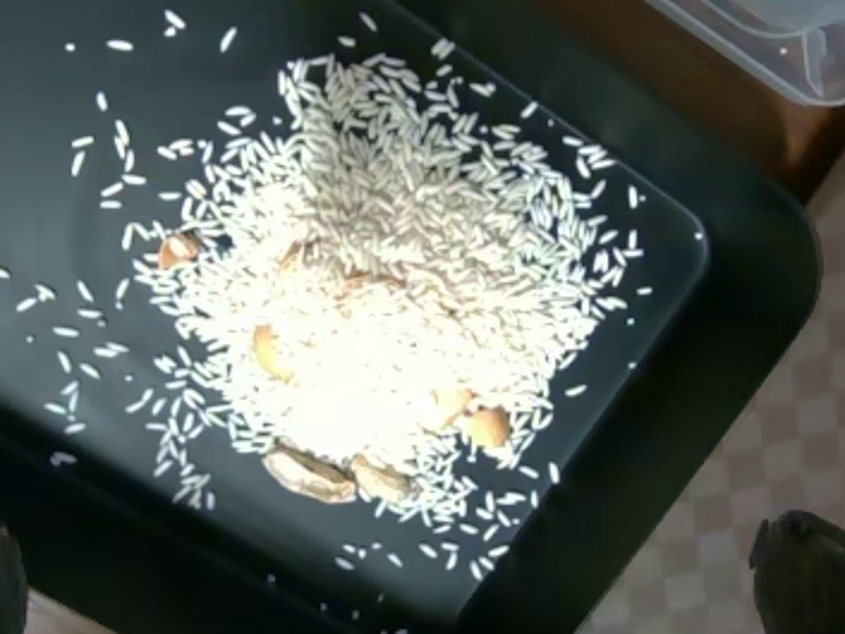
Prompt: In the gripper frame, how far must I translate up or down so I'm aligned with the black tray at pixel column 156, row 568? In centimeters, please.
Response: It's 9.9cm down in the gripper's frame.

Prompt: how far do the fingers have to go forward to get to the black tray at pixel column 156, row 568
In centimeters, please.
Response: About 9.3cm along the axis.

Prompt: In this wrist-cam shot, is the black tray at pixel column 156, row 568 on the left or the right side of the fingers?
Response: For the black tray at pixel column 156, row 568, it's left.

